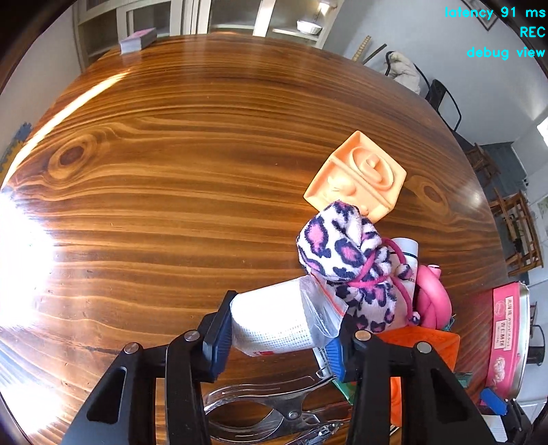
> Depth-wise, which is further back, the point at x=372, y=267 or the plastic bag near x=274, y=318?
The point at x=372, y=267.
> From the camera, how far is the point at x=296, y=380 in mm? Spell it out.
One hundred nineteen millimetres.
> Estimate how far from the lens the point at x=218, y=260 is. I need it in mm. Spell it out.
One hundred thirty-six millimetres.
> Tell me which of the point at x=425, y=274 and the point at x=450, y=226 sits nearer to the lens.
The point at x=425, y=274.
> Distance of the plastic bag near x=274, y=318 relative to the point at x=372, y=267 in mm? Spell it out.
Sixty-three millimetres.
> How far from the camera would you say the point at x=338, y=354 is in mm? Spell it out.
Seventy-three millimetres.
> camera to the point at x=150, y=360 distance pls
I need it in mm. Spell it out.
Sixty-two millimetres.
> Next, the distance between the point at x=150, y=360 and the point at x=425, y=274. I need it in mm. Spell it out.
One hundred ninety-one millimetres.
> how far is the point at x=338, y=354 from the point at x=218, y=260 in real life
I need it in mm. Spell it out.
Ninety-five millimetres.
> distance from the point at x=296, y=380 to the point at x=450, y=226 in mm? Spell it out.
Two hundred seventy-five millimetres.
